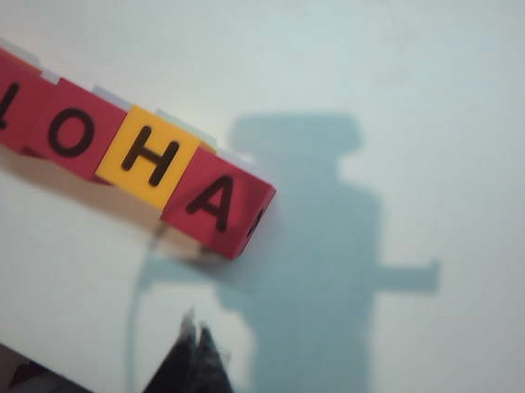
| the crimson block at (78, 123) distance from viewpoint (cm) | 25.7 |
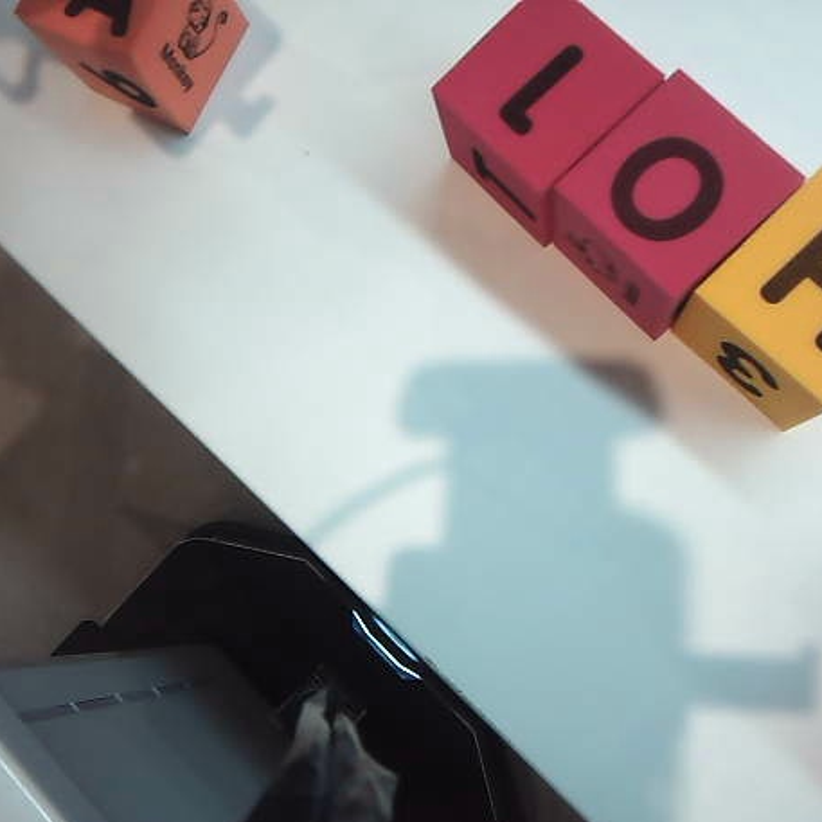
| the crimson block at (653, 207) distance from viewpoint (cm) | 23.8 |
